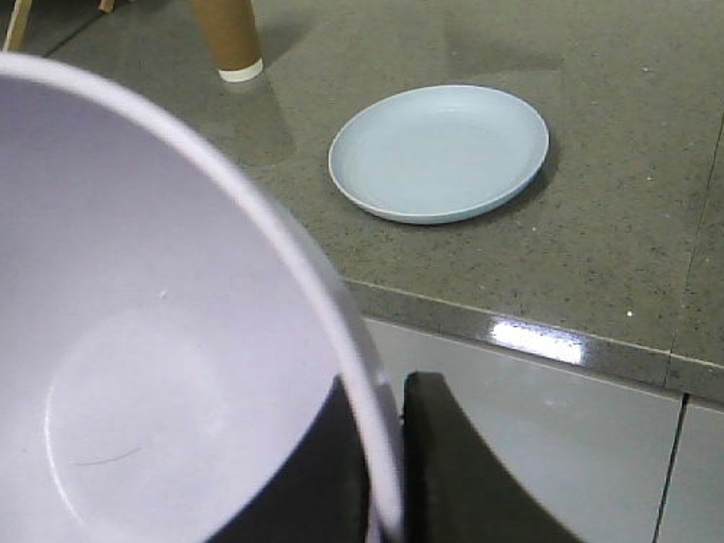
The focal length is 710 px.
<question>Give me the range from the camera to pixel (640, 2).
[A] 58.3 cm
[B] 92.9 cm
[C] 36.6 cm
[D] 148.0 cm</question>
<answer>B</answer>
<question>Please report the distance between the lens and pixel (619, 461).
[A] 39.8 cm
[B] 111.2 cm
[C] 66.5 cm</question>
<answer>C</answer>
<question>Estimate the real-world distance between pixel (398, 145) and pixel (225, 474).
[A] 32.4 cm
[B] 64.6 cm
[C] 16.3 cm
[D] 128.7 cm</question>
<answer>B</answer>
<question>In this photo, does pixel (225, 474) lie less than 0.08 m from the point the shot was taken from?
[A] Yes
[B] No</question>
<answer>B</answer>
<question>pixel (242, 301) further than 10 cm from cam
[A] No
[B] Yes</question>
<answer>B</answer>
